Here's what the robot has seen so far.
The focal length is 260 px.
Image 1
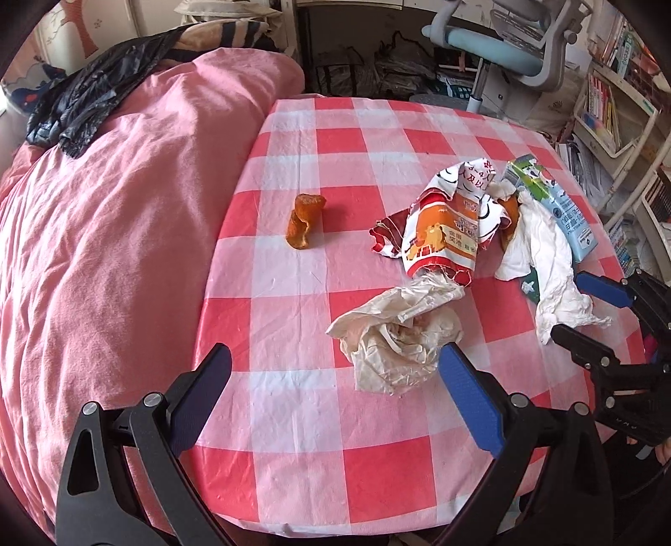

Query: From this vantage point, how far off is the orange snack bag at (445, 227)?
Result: ~16.7 centimeters
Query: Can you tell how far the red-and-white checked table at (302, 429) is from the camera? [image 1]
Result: ~13.5 centimeters
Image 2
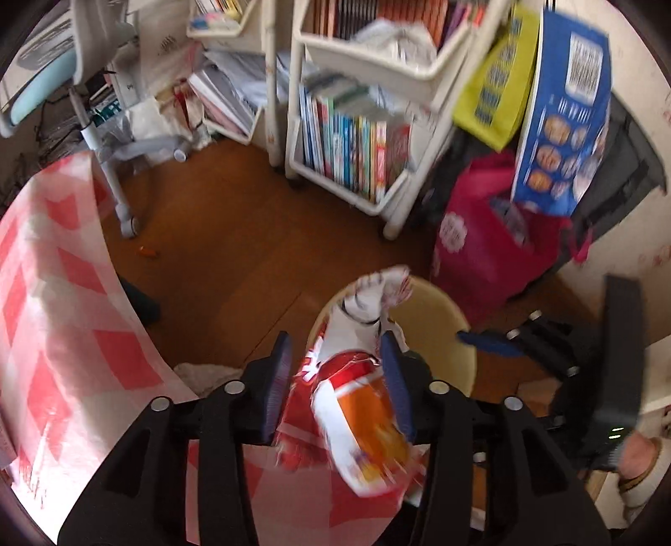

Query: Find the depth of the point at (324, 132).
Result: ~47.0 centimeters
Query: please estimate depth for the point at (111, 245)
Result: ~51.8 centimeters
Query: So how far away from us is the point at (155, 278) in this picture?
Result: ~50.1 centimeters
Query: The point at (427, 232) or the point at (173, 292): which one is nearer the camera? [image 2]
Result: the point at (173, 292)
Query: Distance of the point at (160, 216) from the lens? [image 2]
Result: ~57.2 centimeters
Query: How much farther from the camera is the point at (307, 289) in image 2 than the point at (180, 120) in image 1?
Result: 29.3 centimeters
